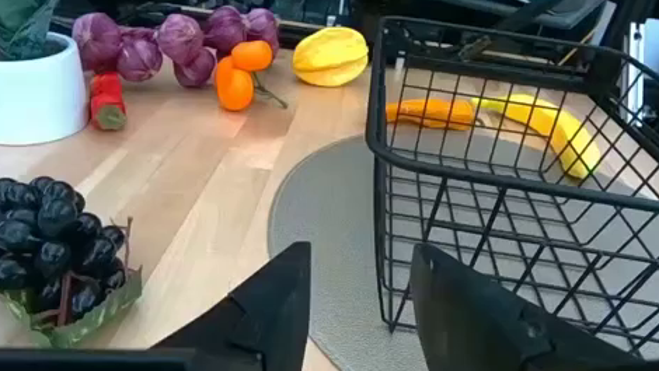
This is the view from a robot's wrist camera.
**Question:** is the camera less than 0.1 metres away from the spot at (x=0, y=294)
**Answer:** no

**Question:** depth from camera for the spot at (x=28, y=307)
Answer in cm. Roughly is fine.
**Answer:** The spot at (x=28, y=307) sits about 22 centimetres away.

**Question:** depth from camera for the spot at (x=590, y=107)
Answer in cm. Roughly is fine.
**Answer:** About 65 centimetres from the camera.

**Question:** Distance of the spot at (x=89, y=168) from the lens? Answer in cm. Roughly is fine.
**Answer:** Estimated at 37 centimetres.

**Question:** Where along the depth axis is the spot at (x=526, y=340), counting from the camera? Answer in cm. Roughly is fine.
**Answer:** Roughly 6 centimetres.

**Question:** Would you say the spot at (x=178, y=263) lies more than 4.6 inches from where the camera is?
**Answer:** yes

